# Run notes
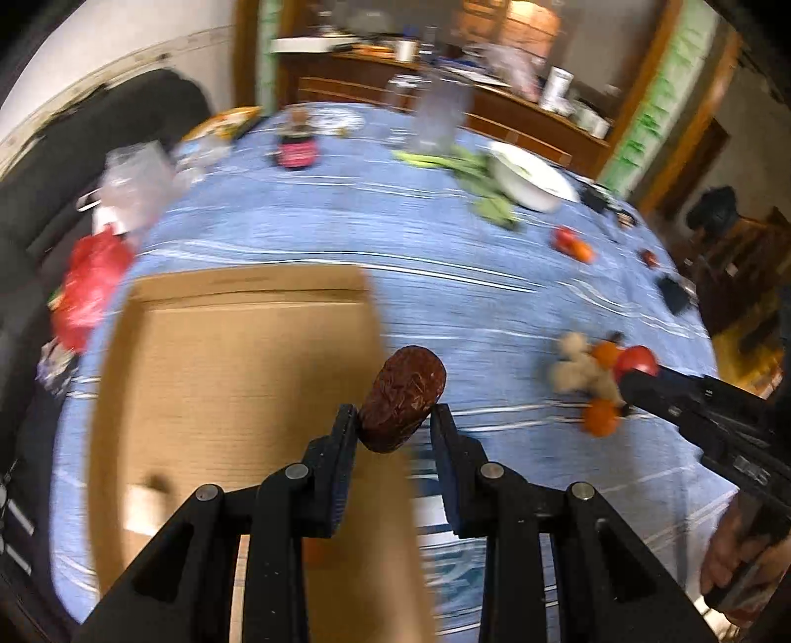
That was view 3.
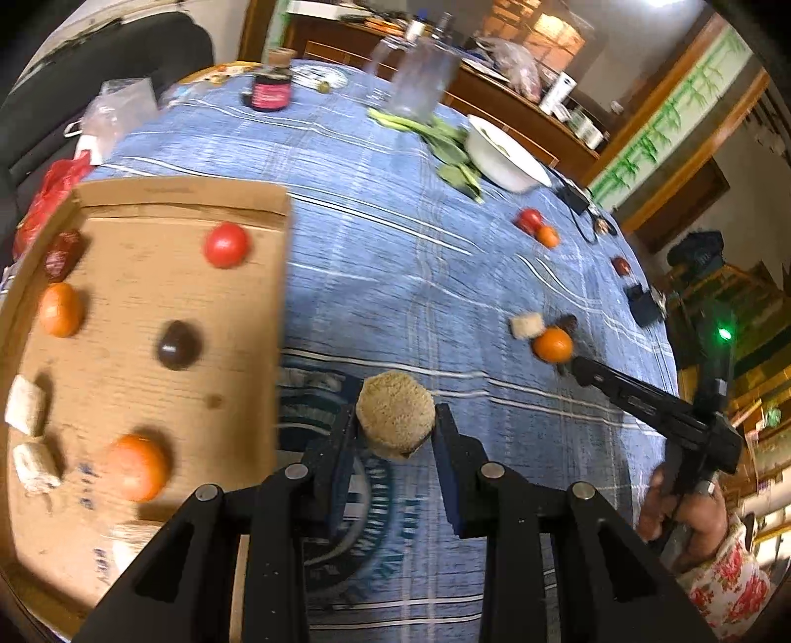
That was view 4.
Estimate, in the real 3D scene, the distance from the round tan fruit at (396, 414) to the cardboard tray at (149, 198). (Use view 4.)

9.1 inches.

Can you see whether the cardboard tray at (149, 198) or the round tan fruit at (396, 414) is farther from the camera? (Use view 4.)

The cardboard tray.

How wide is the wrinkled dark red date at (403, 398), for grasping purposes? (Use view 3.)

1.0 inches.

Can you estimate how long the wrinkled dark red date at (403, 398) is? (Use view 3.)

1.8 inches.

